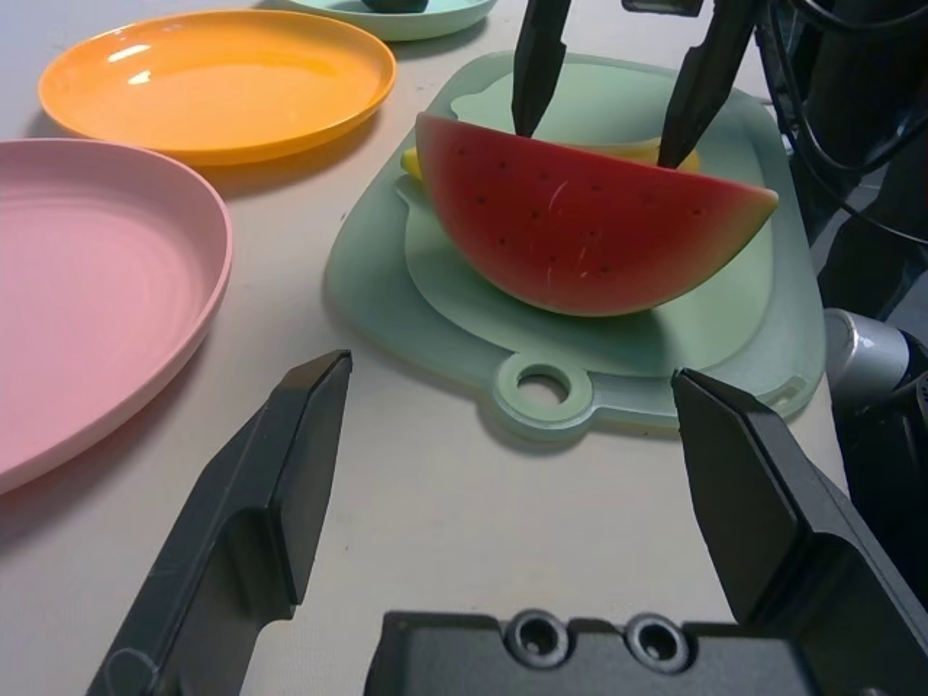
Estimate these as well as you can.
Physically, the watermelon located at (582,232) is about 4.6 in in length.
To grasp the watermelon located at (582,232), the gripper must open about 2.4 in.
